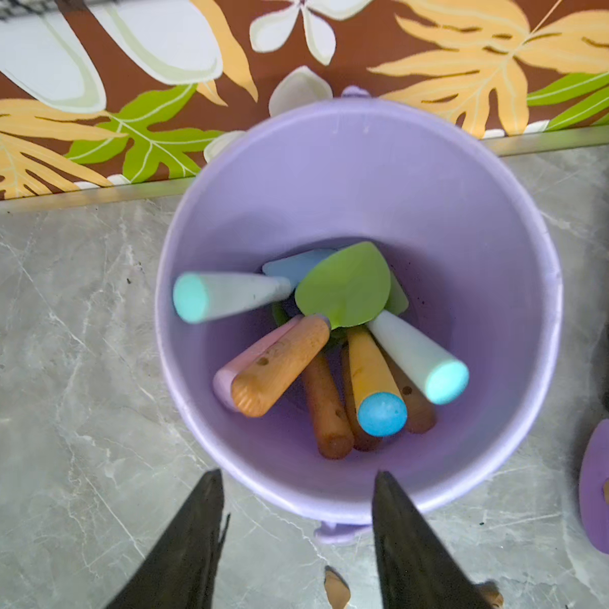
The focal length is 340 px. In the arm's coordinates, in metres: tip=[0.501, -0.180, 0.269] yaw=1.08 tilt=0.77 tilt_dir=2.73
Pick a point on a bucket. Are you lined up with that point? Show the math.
Bucket: pixel (338, 174)
Where the gripper would land if lowered vertically: (309, 453)
Offset right in the image: about 0.023 m
Offset up in the image: about 0.165 m
Image right, in the arm's axes = (cos(yaw), sin(yaw)) = (cos(1.08), sin(1.08)) = (0.471, 0.882)
Image up, in the arm's axes = (-sin(yaw), cos(yaw)) = (-0.882, 0.471)
Move = offset right * image right + offset up * image up = 0.023 * (0.471, 0.882) + 0.165 * (-0.882, 0.471) = (-0.135, 0.098) m
Goal = tip + move = (0.501, -0.180) + (-0.135, 0.098) = (0.366, -0.082) m
Distance to move = sqrt((-0.135)^2 + 0.098^2) = 0.167 m
Lined up (within 0.02 m)? 0.167 >= 0.02, so no
